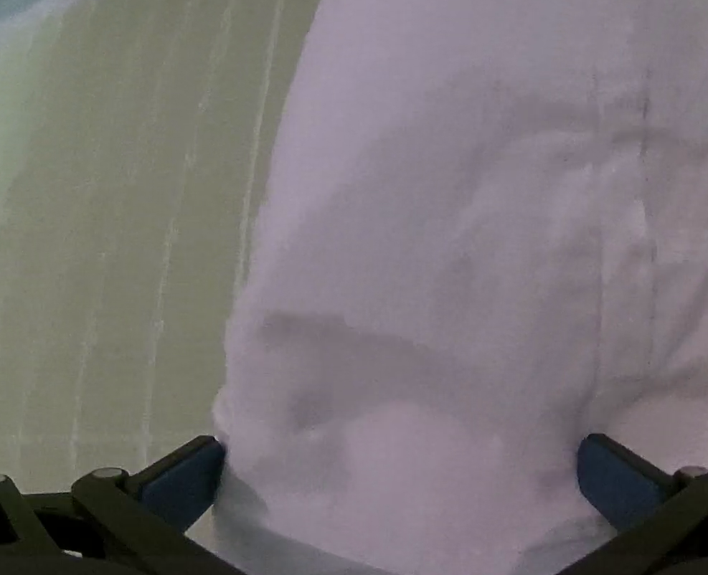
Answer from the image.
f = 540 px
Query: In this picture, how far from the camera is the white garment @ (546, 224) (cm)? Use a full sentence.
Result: Relative to the camera, the white garment @ (546, 224) sits at a depth of 14.3 cm.
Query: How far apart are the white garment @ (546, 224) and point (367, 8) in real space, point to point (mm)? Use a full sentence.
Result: The real-world distance between the white garment @ (546, 224) and point (367, 8) is approximately 99 mm.
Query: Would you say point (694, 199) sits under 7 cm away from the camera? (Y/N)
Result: N
